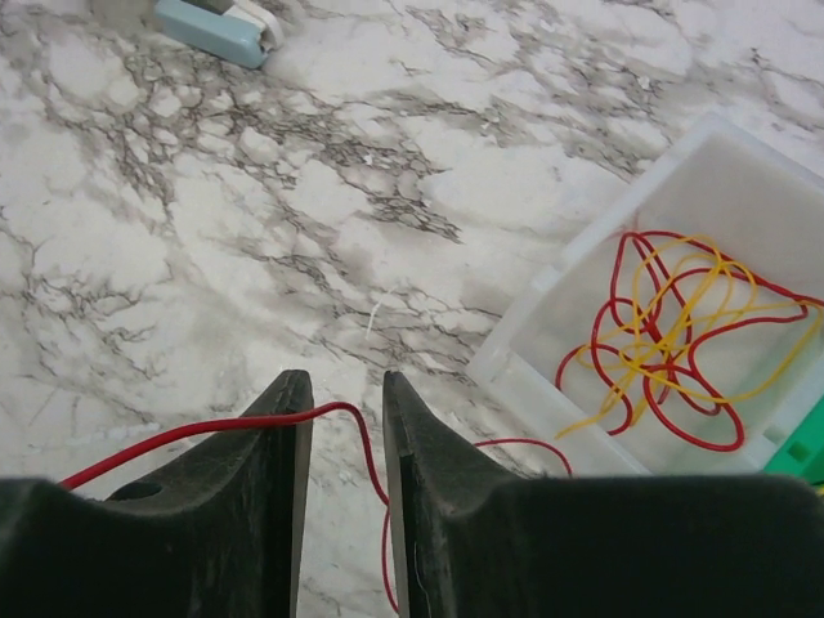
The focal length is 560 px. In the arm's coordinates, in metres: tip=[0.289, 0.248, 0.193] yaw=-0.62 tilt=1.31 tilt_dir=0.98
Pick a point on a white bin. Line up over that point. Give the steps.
White bin: at (724, 189)
Where the gripper would land: (388, 482)
Error right in the picture: about 0.190 m
Error up in the picture: about 0.140 m
Picture right, in the arm's axes = (cos(yaw), sin(yaw)) = (cos(-0.62), sin(-0.62)) = (0.814, -0.581)
Picture up, in the arm's axes = (-sin(yaw), cos(yaw)) = (0.581, 0.814)
Move = error right * picture right + error up * picture up = 0.190 * (0.814, -0.581) + 0.140 * (0.581, 0.814) = (0.236, 0.004) m
New position = tip + move = (0.289, 0.248) + (0.236, 0.004) = (0.525, 0.252) m
Distance to move = sqrt(0.236^2 + 0.004^2) = 0.236 m
Lined up before moving (within 0.02 m)? 0.236 >= 0.02, so no
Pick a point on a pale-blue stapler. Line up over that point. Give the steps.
Pale-blue stapler: at (196, 26)
Where the gripper would land: (388, 482)
Error right in the picture: about -0.140 m
Error up in the picture: about 0.339 m
Picture right, in the arm's axes = (cos(yaw), sin(yaw)) = (cos(-0.62), sin(-0.62)) = (0.814, -0.581)
Picture up, in the arm's axes = (-sin(yaw), cos(yaw)) = (0.581, 0.814)
Move = error right * picture right + error up * picture up = -0.140 * (0.814, -0.581) + 0.339 * (0.581, 0.814) = (0.083, 0.357) m
New position = tip + move = (0.289, 0.248) + (0.083, 0.357) = (0.372, 0.605) m
Distance to move = sqrt(0.083^2 + 0.357^2) = 0.367 m
Lined up before moving (within 0.02 m)? 0.367 >= 0.02, so no
